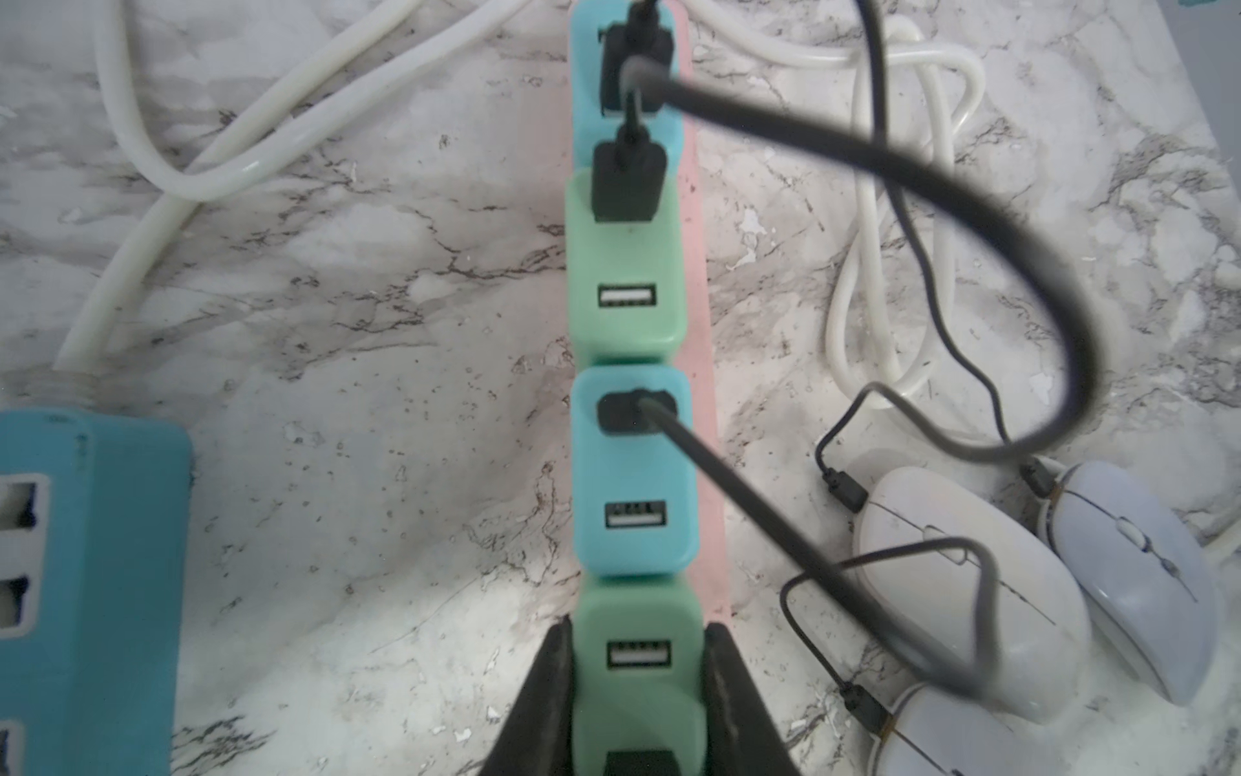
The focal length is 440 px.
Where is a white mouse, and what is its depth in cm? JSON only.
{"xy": [920, 505], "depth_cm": 16.9}
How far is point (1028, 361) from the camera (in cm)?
21.6
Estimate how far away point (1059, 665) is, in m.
0.16
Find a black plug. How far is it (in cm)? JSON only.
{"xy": [631, 163], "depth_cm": 7.6}
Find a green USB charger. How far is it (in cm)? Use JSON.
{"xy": [627, 265], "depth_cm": 8.4}
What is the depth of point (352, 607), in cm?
13.6
